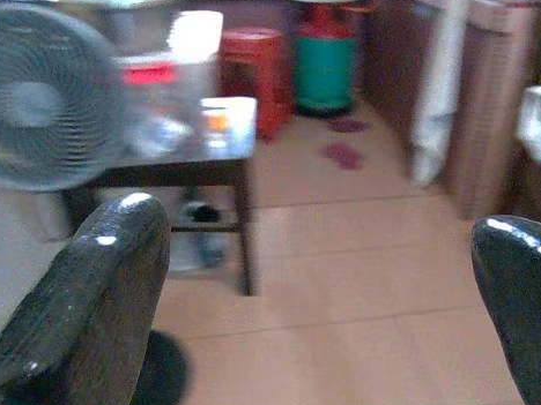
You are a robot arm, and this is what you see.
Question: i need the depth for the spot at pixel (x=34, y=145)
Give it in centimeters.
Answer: About 65.2 cm from the camera.

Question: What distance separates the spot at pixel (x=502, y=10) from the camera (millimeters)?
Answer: It's 1139 mm away.

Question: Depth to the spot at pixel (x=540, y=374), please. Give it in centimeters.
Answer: Around 7.6 cm.

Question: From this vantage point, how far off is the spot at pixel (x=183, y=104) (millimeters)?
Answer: 917 mm, roughly.

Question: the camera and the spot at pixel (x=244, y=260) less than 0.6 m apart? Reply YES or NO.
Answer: NO

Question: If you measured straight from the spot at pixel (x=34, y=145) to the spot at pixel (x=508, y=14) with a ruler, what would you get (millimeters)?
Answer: About 1110 mm, straight-line.

